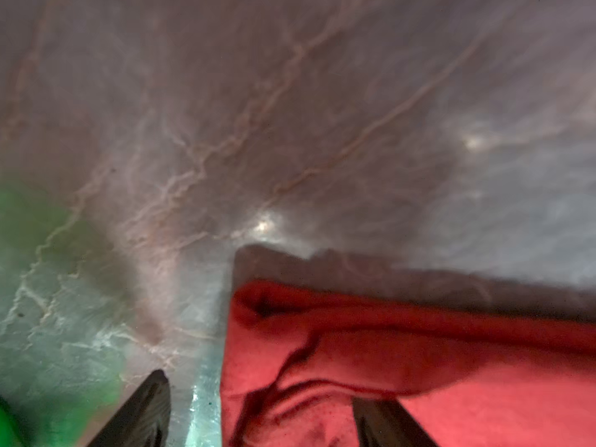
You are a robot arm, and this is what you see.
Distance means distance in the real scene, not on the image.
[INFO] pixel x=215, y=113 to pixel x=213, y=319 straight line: 0.063 meters.
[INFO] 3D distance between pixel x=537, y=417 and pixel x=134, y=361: 0.136 meters.
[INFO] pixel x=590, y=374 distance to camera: 0.080 meters.
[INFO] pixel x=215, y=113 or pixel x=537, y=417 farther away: Pixel x=537, y=417.
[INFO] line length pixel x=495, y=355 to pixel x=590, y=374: 0.021 meters.
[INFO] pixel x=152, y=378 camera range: 0.081 meters.
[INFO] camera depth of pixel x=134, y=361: 0.109 meters.
